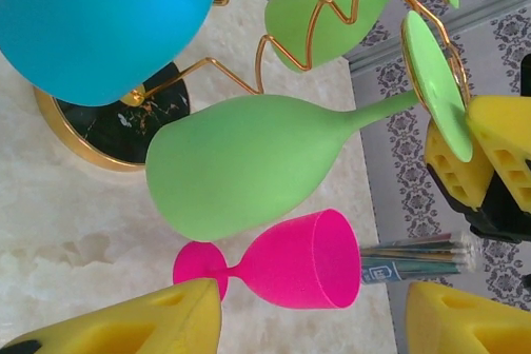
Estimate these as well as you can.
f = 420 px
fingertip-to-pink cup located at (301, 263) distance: 238 millimetres
